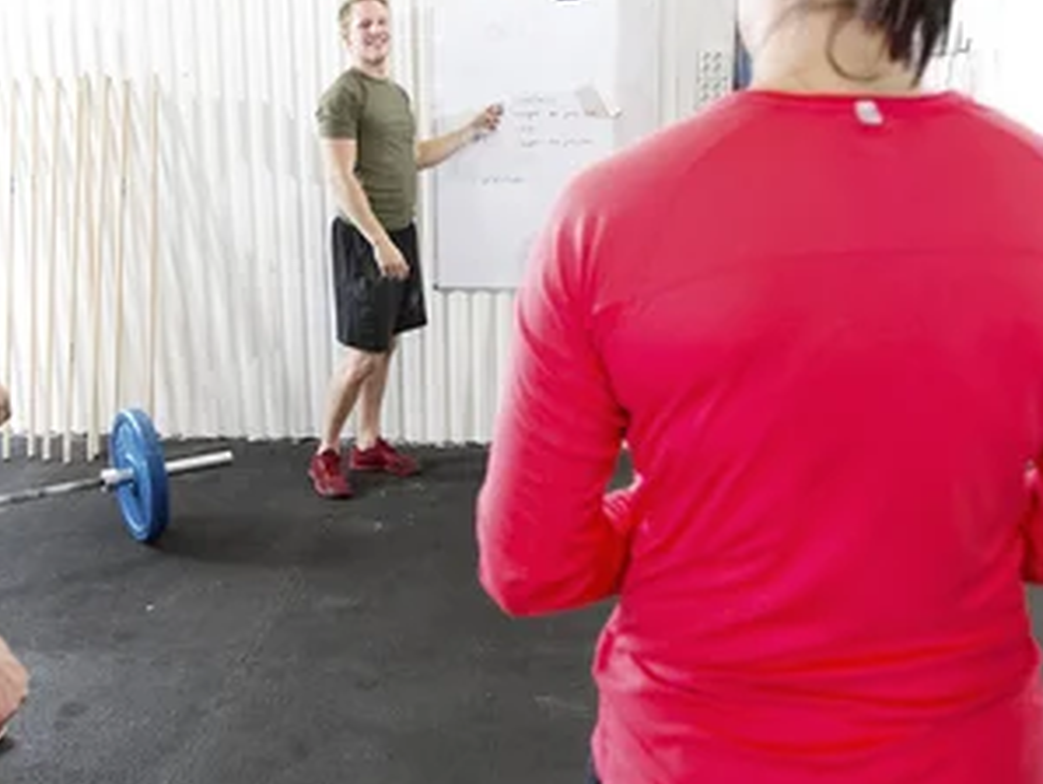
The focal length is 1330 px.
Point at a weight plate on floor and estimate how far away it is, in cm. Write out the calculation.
Pixel: (141, 474)
Edges: (131, 407), (152, 540)
Size in pixels = sqrt((152 - 131)**2 + (540 - 407)**2) = 135 px
Physical size ~ 43.3 cm
Distance = focal length * physical size / size in pixels = 1330 * 43.3 / 135 = 426.6 cm
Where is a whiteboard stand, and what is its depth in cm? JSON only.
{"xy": [544, 99], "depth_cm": 497.8}
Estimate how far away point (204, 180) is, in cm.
519.0
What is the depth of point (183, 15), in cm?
505.5
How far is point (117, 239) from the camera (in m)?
5.132
